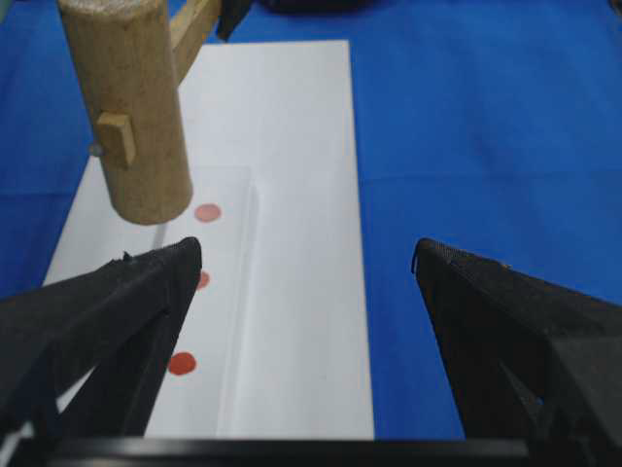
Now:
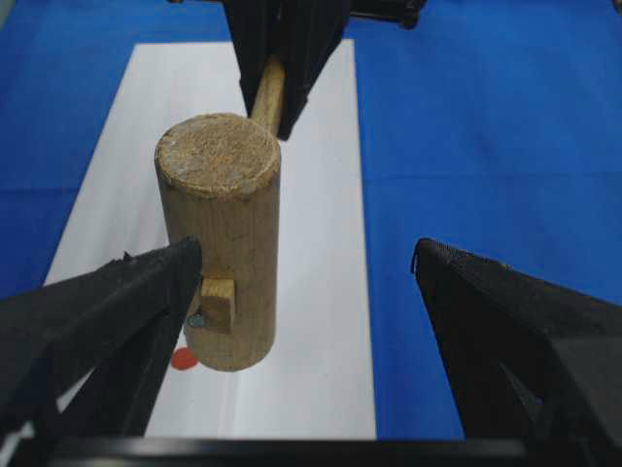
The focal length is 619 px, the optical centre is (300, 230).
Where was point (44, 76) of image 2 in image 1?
[39, 79]
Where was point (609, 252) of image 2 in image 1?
[607, 251]
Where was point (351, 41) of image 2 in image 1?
[346, 41]
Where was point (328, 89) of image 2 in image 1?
[325, 90]
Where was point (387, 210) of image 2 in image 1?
[384, 211]
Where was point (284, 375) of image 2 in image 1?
[281, 377]
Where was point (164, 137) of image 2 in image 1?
moved
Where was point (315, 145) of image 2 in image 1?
[311, 146]
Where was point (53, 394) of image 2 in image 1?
on the gripper
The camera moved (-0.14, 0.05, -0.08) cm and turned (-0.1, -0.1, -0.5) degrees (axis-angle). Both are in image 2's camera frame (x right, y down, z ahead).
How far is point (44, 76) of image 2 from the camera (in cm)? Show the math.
Same point in image 1: (39, 79)
Lens distortion: small
With the camera's turn undone = (39, 79) rotated by (0.1, 0.1, 0.5) degrees = (41, 76)
Parallax in x = 41 - 44 = -3 px, too small to triangulate
Depth ≈ 61.2 cm
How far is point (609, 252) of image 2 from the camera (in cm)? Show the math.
Same point in image 1: (607, 251)
Lens distortion: small
With the camera's turn undone = (607, 251) rotated by (0.1, 0.1, 0.5) degrees = (608, 253)
Parallax in x = 608 - 609 = -1 px, too small to triangulate
Depth ≈ 43.6 cm
